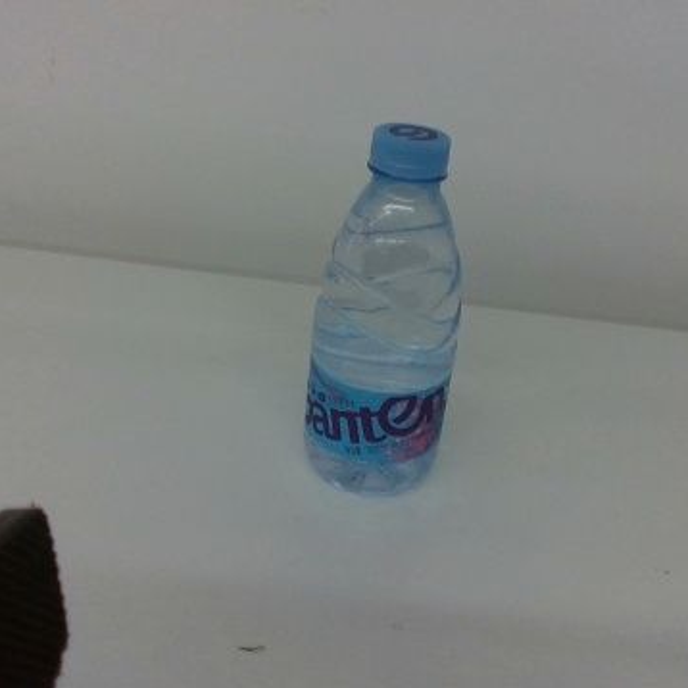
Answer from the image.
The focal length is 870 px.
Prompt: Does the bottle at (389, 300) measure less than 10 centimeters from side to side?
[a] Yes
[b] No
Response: a

